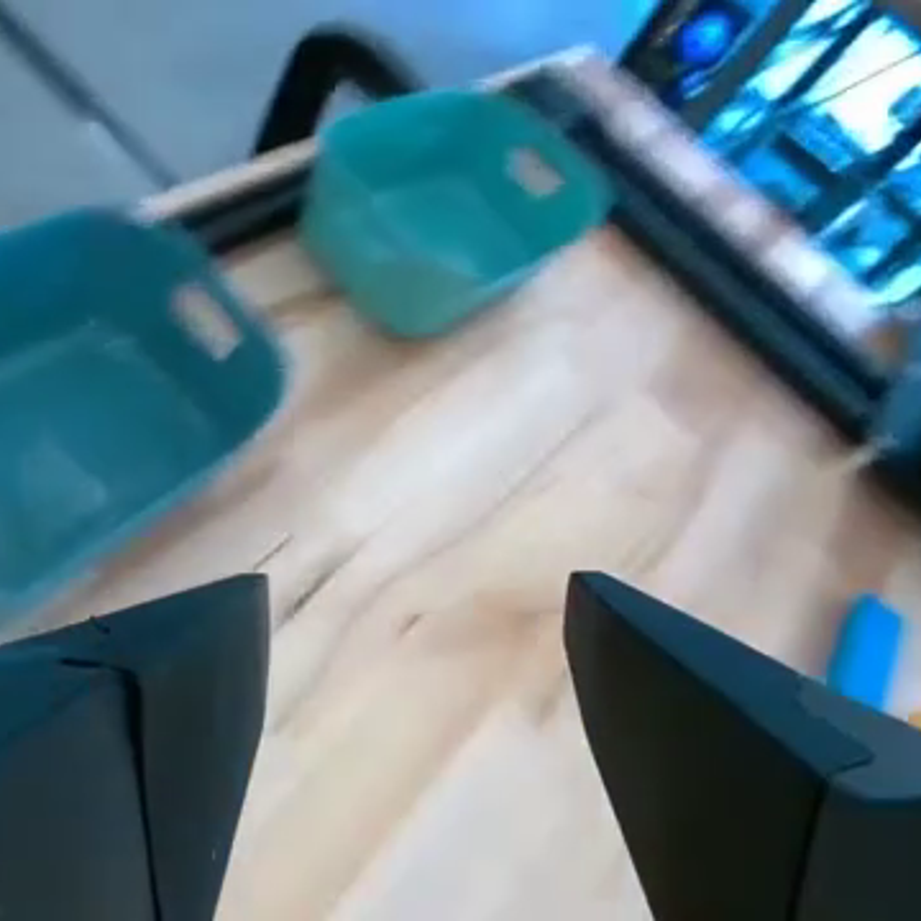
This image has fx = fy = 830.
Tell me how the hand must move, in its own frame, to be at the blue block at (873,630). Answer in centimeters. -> You'd move 25.3 centimeters to the right, 16.0 centimeters down and 26.3 centimeters forward.
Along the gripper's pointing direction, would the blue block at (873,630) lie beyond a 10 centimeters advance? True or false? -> True
